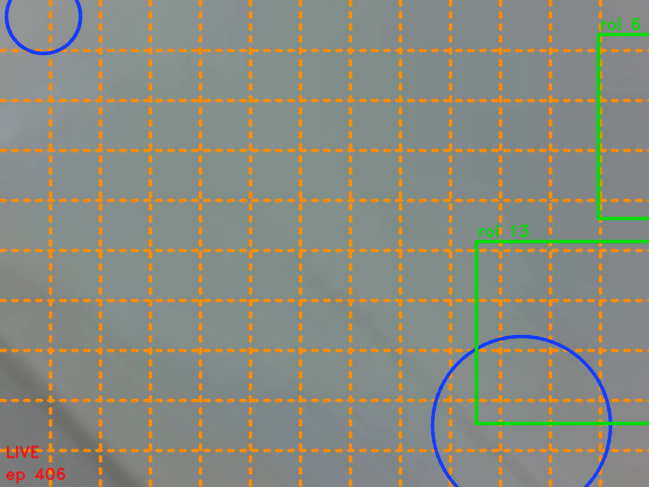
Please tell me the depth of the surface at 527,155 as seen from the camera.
53.8 cm
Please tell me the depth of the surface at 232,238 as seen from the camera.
79.1 cm
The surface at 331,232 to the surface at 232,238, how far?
11.6 cm
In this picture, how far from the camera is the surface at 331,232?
70.0 cm
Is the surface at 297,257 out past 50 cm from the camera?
Yes
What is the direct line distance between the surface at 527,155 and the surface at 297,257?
24.6 cm
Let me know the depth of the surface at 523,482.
74.2 cm
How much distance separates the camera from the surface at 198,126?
72.4 cm
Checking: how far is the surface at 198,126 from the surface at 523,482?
32.5 cm
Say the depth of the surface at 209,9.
63.2 cm
